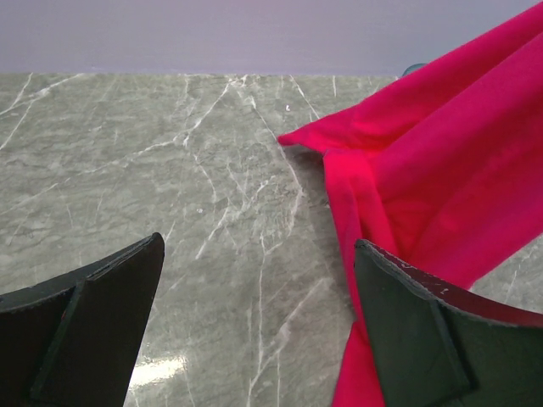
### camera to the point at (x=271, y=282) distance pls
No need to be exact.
16 inches from the camera.

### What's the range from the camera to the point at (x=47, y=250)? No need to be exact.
About 14 inches from the camera.

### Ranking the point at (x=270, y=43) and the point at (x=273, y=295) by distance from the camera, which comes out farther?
The point at (x=270, y=43) is further away.

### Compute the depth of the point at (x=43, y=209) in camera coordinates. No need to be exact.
That's 15 inches.

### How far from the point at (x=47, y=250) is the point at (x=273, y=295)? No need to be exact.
I'd say 10 inches.

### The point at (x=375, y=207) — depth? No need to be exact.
I'd estimate 15 inches.

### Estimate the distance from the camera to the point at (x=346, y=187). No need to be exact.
Somewhere near 15 inches.

